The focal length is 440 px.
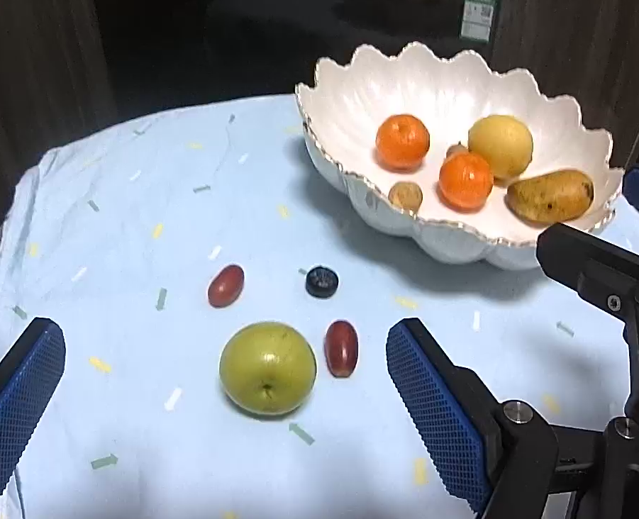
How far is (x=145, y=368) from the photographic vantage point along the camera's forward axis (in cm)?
22.9

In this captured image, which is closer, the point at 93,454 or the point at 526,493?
the point at 526,493

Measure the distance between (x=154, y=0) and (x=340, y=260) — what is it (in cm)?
48.5

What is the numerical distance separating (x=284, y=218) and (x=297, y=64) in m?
0.350

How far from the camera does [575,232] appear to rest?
12.3cm

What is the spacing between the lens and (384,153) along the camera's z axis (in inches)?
13.85

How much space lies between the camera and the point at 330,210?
33.7 centimetres

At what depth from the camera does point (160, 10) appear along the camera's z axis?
0.519m

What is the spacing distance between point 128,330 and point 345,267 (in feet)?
0.487

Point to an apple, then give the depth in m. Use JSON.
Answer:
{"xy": [268, 368], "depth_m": 0.198}

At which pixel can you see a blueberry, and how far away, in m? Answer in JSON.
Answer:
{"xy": [321, 281], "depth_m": 0.276}

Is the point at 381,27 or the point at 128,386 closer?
the point at 128,386

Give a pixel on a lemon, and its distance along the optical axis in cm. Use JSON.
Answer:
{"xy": [501, 144], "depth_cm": 33.4}

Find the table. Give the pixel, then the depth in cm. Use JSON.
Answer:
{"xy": [160, 175], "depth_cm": 34.7}

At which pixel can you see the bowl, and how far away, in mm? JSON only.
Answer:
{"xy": [373, 97], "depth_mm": 400}

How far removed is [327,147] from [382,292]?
123 millimetres

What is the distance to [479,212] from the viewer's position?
33.6 cm

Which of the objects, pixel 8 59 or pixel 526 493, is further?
pixel 8 59

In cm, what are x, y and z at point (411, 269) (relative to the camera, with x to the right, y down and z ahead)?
(6.5, 0.8, 30.2)

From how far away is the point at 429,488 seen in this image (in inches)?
7.87

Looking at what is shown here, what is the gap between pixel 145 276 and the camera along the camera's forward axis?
0.893ft

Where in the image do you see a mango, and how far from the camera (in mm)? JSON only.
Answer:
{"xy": [550, 196], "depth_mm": 304}

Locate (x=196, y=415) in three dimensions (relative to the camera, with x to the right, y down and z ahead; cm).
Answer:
(-6.2, 8.5, 21.6)
